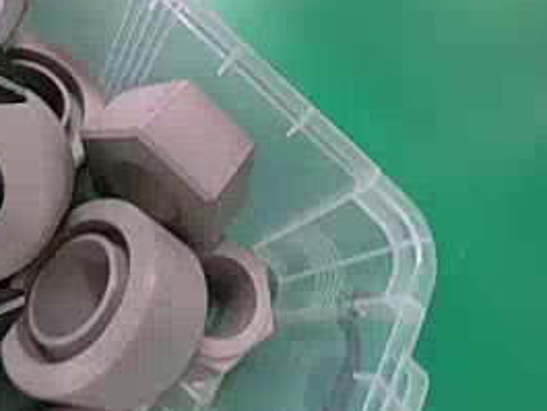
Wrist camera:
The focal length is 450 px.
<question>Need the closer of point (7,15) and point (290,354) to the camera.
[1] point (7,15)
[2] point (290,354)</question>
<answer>1</answer>
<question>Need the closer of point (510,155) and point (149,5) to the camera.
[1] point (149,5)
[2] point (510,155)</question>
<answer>1</answer>
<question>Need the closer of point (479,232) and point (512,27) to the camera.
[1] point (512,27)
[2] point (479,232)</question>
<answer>2</answer>
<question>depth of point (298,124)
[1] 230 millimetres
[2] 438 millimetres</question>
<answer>1</answer>
